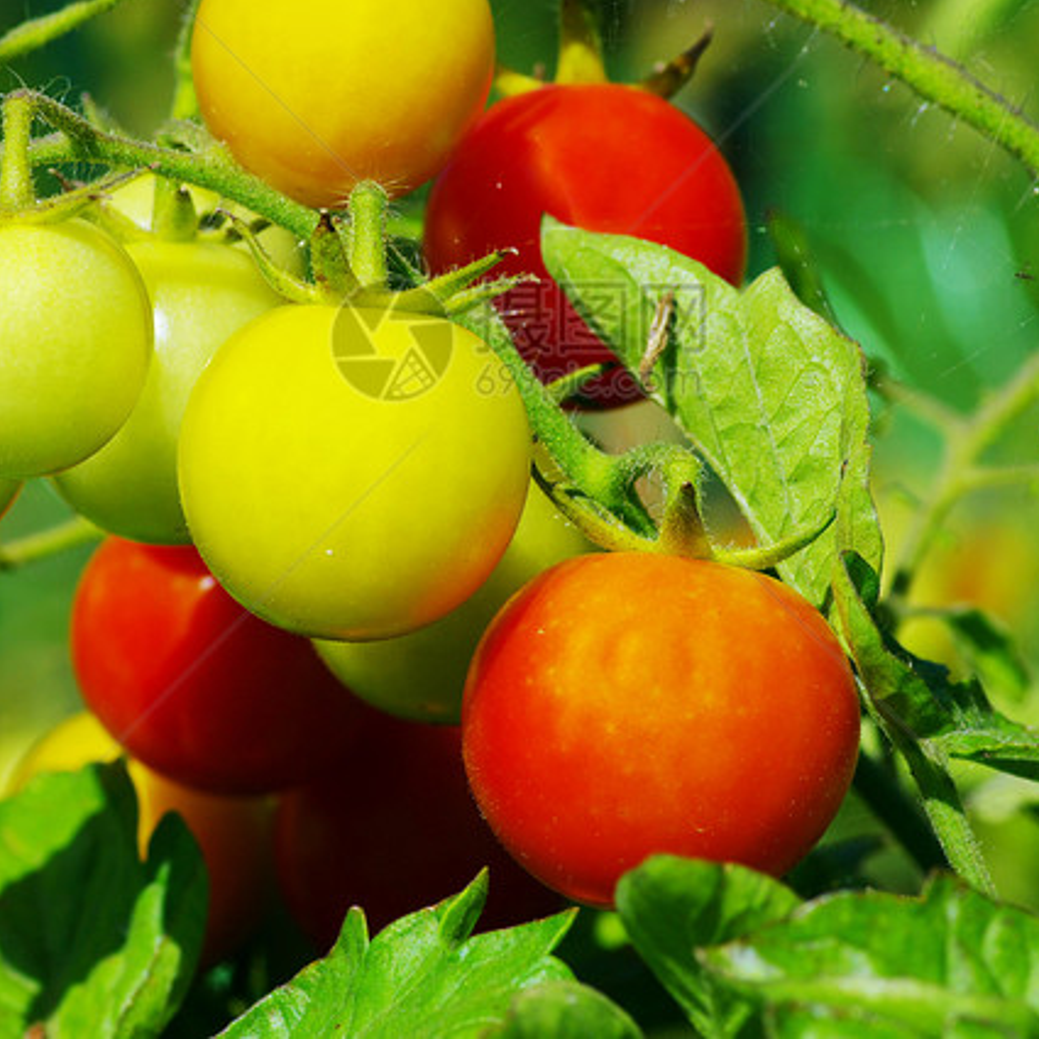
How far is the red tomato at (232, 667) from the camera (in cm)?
55.2
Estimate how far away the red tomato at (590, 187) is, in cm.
53.6
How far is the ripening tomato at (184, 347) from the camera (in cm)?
51.8
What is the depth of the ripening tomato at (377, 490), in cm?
49.5
